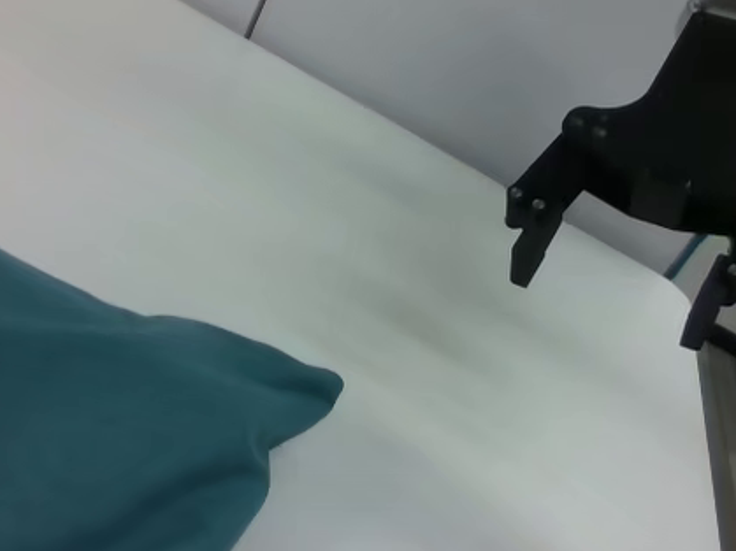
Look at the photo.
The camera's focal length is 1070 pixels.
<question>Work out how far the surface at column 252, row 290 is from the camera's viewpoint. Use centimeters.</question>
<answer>52.7 centimeters from the camera.</answer>
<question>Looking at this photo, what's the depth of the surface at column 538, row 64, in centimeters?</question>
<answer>It's 83.3 centimeters away.</answer>
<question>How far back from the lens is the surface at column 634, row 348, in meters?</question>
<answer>About 0.694 meters from the camera.</answer>
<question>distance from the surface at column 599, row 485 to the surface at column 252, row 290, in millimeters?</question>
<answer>roughly 195 millimeters</answer>
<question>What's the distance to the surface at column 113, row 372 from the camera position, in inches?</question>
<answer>16.2 inches.</answer>
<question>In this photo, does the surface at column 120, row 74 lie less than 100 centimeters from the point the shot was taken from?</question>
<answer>yep</answer>
